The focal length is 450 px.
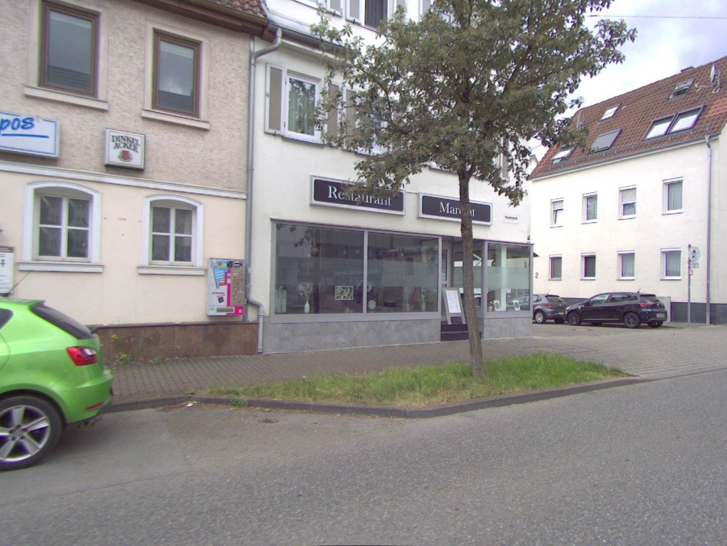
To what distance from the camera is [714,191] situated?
18.7m

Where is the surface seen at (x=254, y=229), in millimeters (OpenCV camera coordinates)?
(-2187, -833, 8972)

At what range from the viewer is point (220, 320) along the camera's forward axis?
850 cm

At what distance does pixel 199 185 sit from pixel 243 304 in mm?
2327

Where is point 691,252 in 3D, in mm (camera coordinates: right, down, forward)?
(13856, -822, 18887)

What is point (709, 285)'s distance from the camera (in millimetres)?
18677

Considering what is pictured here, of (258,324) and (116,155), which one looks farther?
(258,324)

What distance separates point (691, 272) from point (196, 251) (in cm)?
1996

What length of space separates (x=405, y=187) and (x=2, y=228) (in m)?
7.84

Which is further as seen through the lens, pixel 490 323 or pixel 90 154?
pixel 490 323

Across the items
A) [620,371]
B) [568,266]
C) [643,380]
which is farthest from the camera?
[568,266]

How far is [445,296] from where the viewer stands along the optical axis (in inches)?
478

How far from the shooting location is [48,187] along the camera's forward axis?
24.4ft

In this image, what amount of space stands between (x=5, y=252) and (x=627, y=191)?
2395cm

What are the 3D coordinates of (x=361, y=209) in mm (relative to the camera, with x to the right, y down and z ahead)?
(-45, -1391, 10275)

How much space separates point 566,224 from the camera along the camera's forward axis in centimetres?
2449

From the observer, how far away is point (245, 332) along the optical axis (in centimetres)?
874

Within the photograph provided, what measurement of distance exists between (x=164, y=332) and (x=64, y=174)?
9.73 ft

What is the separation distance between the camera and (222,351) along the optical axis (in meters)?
8.40

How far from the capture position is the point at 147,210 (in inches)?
322

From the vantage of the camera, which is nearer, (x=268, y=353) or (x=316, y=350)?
(x=268, y=353)

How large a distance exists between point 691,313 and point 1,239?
23.3 meters

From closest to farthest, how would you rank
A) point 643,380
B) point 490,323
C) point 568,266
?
point 643,380 < point 490,323 < point 568,266
